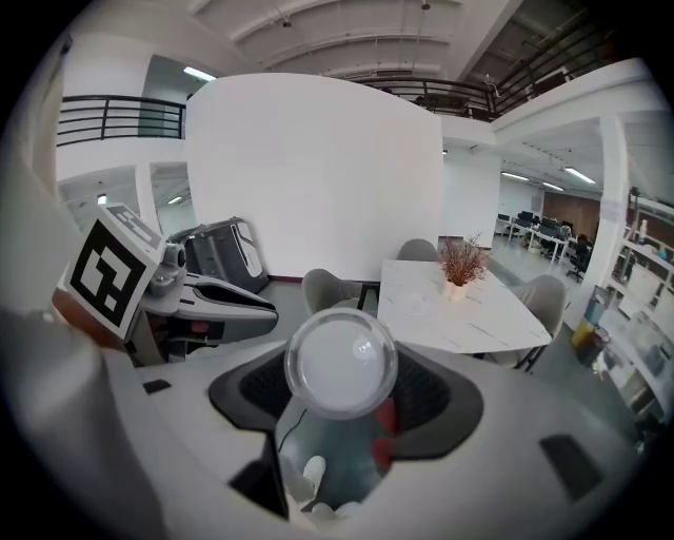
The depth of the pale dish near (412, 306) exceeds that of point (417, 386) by 0.53 m.
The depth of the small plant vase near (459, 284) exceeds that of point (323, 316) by 0.45 m.
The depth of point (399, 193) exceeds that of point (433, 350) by 1.50 m.
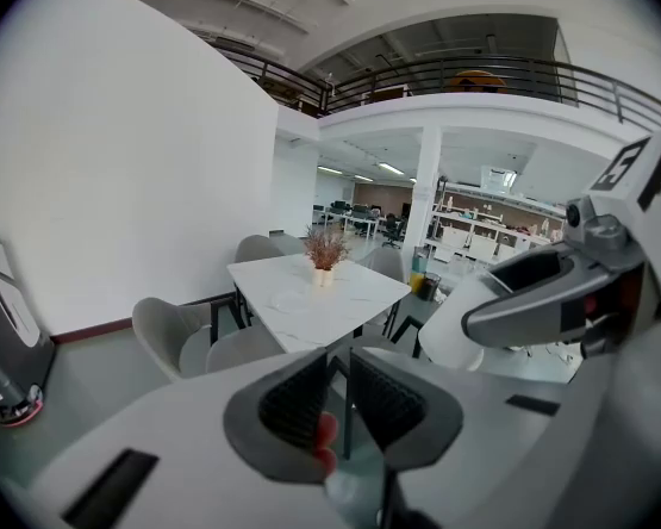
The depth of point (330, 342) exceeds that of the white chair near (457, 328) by 0.38 m.
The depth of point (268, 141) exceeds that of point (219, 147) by 0.28 m.
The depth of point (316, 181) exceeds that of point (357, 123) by 2.35 m.
